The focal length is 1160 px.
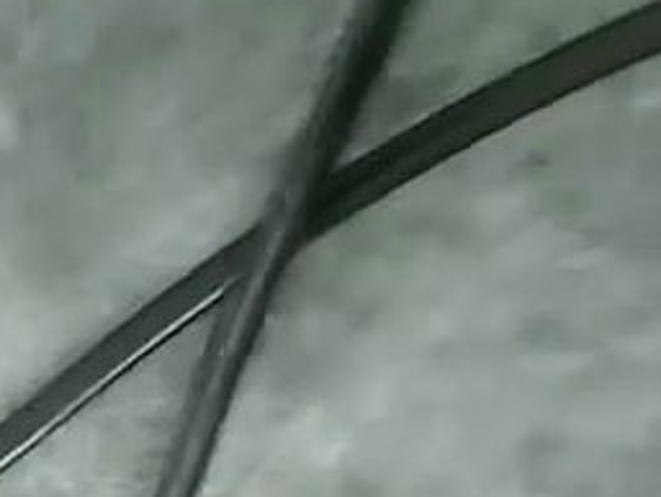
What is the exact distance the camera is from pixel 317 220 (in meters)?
0.15

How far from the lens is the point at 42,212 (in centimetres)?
14.5

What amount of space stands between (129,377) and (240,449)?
0.059ft

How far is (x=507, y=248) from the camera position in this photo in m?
0.15

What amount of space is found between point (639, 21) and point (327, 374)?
5.4 centimetres

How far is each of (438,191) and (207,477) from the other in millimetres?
48

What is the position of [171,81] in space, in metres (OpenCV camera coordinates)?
(-0.019, -0.020, 0.142)

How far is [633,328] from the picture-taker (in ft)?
0.50

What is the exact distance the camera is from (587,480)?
6.25 inches

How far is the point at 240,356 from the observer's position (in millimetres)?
148

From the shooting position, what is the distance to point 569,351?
0.15 m

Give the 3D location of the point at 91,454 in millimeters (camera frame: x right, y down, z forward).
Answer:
(-32, 28, 155)

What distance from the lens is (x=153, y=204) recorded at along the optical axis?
146 mm

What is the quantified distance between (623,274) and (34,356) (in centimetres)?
7.5

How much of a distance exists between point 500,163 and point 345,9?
0.03m

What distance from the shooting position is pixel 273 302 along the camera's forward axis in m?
0.15

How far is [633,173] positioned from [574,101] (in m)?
0.01

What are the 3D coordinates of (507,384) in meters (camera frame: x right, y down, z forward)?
(0.022, 0.018, 0.155)
